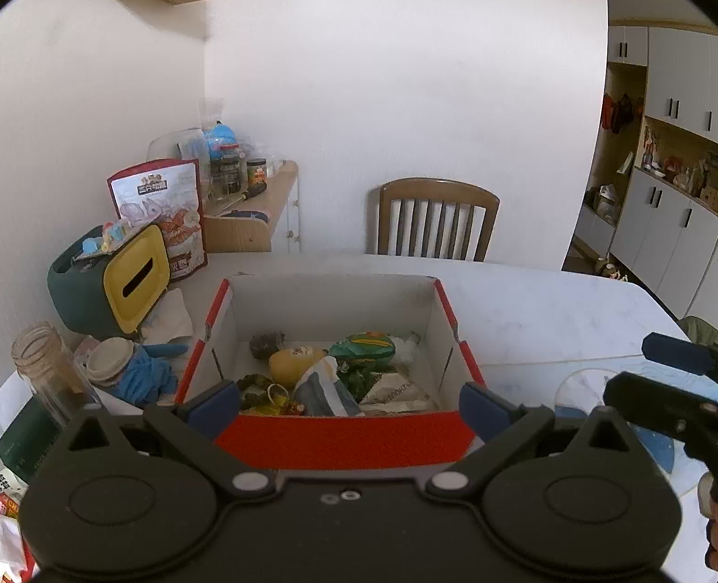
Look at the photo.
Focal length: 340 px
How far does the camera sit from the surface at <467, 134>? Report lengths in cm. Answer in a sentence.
Its depth is about 116.7 cm.

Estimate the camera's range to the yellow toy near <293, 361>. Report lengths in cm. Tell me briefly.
38.8 cm.

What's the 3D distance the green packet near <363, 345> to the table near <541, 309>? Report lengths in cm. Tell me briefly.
About 40.1 cm, straight-line.

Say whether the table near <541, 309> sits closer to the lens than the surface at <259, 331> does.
nope

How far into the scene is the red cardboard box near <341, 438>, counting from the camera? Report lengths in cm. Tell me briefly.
27.5 cm, roughly.

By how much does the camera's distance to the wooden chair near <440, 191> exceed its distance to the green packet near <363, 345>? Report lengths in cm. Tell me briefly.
Something like 78.4 cm.

